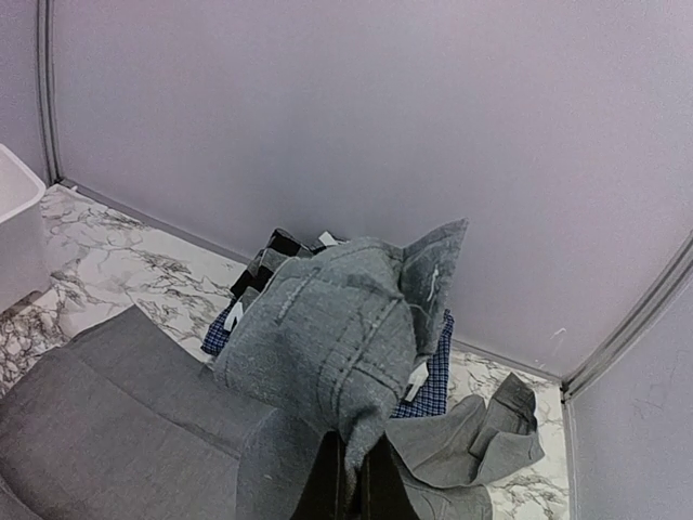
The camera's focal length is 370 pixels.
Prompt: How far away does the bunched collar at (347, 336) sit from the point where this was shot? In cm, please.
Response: 9.0

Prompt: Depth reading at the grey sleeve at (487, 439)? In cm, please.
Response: 43.1

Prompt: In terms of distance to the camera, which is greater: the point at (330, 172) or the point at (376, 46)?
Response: point at (330, 172)

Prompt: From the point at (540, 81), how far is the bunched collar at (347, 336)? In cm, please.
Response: 43.6

